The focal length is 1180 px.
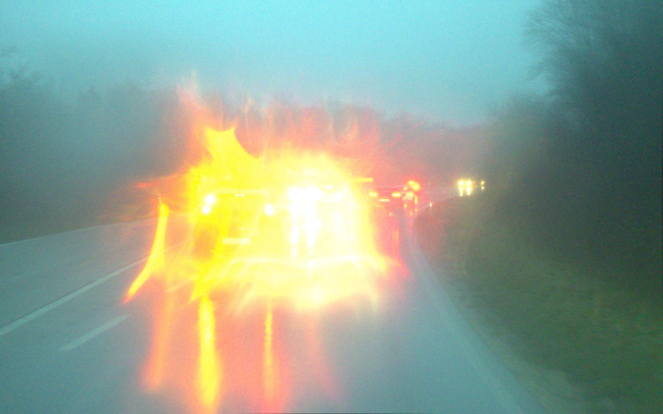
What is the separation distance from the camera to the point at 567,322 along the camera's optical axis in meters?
13.3

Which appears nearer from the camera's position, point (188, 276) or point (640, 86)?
point (188, 276)

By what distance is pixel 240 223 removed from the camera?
2093cm

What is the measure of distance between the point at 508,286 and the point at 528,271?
311 centimetres

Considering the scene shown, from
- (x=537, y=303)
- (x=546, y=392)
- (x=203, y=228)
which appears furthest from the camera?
(x=203, y=228)

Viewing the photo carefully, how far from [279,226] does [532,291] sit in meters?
5.28

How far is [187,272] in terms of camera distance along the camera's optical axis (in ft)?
68.8

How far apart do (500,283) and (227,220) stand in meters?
5.34

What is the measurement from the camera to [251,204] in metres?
21.0

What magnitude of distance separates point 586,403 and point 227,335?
41.4 ft

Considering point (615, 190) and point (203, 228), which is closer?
point (203, 228)

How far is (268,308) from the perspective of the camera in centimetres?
2092

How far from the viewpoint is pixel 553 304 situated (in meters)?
16.0

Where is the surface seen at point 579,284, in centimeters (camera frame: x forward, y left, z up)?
(1809, -382, -124)

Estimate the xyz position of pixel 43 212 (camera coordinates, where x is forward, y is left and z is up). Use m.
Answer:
(49.22, 11.90, -0.40)

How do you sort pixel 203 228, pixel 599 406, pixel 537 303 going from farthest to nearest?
pixel 203 228
pixel 537 303
pixel 599 406

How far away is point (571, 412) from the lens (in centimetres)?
852

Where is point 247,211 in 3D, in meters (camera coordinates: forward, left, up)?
(20.98, 1.45, -0.15)

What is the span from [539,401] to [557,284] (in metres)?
9.52

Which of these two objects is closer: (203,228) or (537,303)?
(537,303)

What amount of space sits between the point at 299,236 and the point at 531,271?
4.13m

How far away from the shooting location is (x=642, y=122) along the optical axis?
29368 millimetres

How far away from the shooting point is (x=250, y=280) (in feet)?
68.9
